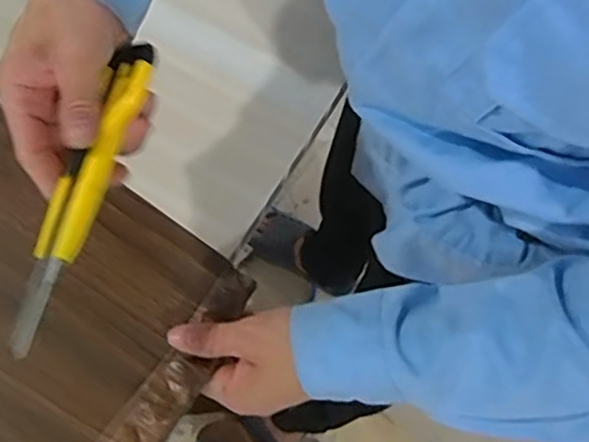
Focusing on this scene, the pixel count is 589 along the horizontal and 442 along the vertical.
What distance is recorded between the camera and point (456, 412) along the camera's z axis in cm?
38.8

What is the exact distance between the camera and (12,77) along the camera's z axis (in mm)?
346

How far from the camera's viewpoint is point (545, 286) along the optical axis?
1.223 ft

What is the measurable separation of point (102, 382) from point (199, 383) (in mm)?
66

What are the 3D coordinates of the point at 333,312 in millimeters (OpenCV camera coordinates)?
(22, 56, 405)

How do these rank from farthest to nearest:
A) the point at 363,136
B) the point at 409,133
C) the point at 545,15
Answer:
the point at 363,136, the point at 409,133, the point at 545,15

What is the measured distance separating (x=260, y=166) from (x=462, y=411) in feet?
0.761

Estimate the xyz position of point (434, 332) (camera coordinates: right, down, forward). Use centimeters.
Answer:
(7.5, 6.1, 37.4)

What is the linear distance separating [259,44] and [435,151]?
0.230 metres

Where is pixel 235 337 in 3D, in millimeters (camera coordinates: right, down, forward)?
(-40, 74, 413)

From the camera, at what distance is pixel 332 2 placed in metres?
0.438

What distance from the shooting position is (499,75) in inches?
10.44

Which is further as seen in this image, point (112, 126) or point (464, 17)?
point (112, 126)

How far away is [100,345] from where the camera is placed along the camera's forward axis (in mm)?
434

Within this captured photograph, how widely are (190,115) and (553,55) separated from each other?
12.78 inches

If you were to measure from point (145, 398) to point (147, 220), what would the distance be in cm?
12.9

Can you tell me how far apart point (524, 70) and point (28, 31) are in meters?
0.254

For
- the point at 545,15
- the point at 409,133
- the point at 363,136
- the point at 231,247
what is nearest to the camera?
the point at 545,15

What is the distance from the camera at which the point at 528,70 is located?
0.255m

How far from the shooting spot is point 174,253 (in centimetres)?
46.7

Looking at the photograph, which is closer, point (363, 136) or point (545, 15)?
point (545, 15)

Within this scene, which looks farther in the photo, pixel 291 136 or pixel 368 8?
pixel 291 136

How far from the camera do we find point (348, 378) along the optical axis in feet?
1.278
